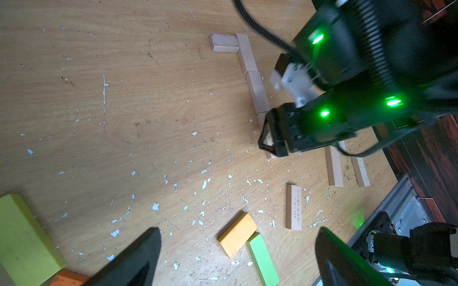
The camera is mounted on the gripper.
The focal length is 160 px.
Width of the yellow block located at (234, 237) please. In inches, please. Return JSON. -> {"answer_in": 1.3}
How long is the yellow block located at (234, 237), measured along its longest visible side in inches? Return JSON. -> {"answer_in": 2.3}
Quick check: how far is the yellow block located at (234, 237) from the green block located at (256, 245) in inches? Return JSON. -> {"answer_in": 1.7}
